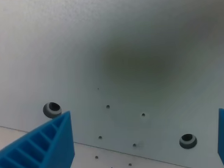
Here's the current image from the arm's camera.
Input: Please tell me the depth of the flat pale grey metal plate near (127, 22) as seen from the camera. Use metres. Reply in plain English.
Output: Approximately 0.323 m.
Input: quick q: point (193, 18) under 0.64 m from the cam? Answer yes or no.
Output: Yes.
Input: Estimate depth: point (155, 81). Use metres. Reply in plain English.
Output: 0.346 m.
